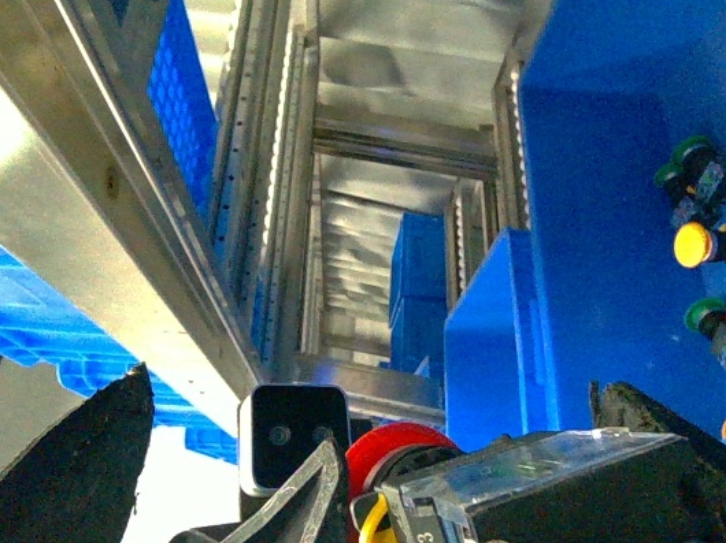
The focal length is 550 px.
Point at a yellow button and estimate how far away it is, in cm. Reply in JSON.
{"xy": [693, 244], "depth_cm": 44.6}
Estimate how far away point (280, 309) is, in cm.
99.8
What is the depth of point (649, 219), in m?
0.567
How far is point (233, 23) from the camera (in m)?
0.705
